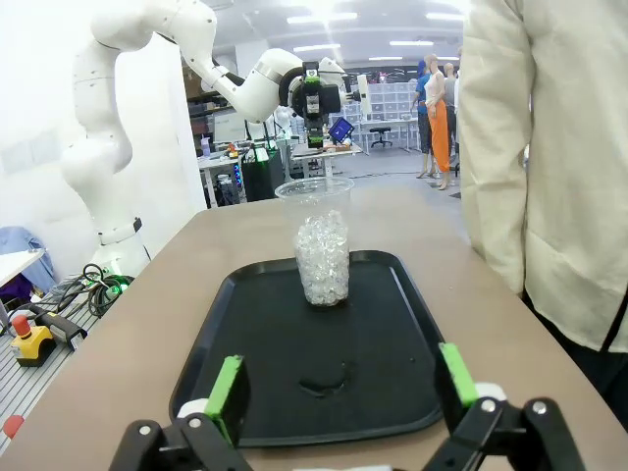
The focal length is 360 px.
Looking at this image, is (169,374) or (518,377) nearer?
(518,377)

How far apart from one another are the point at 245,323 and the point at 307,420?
0.569 ft

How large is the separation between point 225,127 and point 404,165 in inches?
100.72

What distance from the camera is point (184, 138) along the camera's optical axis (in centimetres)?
185.8

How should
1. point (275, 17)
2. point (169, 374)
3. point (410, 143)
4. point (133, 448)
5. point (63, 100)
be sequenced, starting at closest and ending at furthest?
point (133, 448)
point (169, 374)
point (63, 100)
point (275, 17)
point (410, 143)

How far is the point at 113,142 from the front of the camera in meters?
0.74

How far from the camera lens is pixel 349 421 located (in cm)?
25.6

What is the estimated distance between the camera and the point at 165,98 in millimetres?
1693

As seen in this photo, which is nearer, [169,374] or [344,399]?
[344,399]

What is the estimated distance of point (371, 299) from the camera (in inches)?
16.53

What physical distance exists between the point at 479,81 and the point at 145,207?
6.238 ft

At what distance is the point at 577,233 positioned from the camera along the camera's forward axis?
12.61 inches

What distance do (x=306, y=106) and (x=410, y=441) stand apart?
527 millimetres

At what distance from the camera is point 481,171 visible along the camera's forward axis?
0.42 metres

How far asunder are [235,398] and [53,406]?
33.6cm

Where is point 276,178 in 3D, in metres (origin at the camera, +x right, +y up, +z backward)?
(-0.274, 0.602, -3.092)

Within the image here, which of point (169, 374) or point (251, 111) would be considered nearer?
point (169, 374)

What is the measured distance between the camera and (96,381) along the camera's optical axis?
0.34 m

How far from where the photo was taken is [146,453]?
0.08 meters

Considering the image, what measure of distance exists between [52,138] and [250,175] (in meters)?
1.63

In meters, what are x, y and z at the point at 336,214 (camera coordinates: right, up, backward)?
(0.032, 0.036, -0.396)

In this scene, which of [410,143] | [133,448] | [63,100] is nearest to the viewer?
[133,448]

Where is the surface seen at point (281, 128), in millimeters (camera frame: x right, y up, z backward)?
(-317, 1430, -4149)
